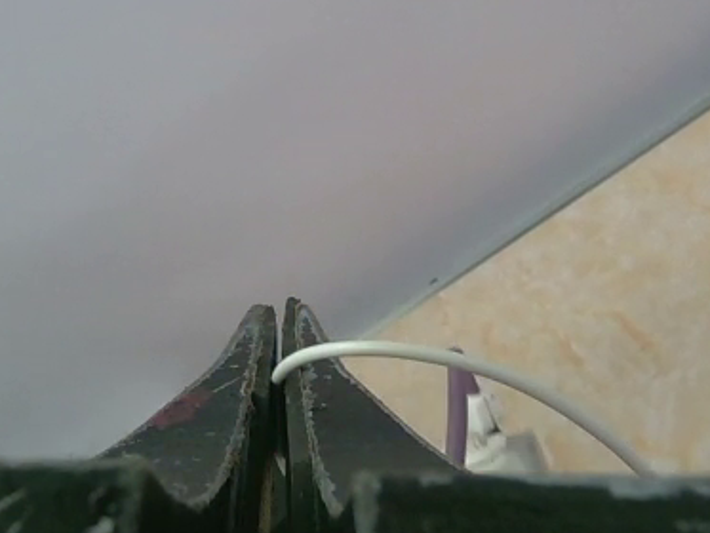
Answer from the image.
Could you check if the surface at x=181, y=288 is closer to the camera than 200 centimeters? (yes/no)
yes
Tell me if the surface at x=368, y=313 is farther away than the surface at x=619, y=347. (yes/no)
yes
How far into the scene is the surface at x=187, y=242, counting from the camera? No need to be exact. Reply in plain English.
Roughly 66 centimeters from the viewpoint.
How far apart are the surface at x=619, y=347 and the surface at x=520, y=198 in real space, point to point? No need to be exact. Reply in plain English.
Roughly 21 centimeters.
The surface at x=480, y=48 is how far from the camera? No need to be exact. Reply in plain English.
About 65 centimeters.
